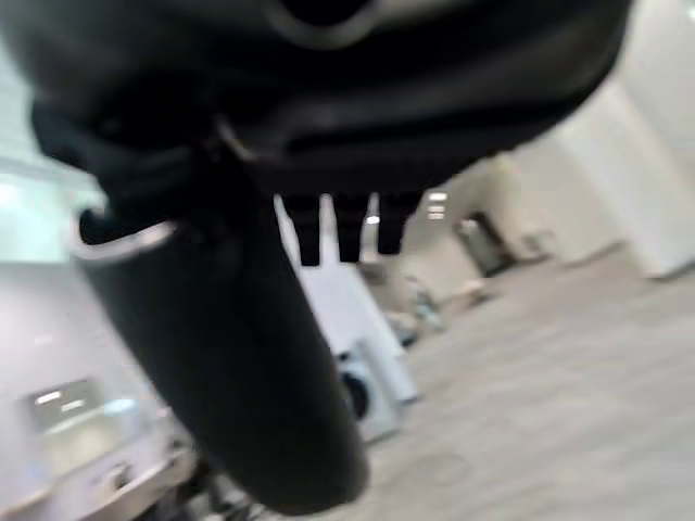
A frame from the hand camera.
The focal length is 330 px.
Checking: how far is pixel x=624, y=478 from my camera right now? 99.0 centimeters
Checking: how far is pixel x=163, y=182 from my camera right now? 7.0 centimeters
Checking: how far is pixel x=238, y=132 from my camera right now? 6.4 centimeters
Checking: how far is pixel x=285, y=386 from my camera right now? 8.2 centimeters
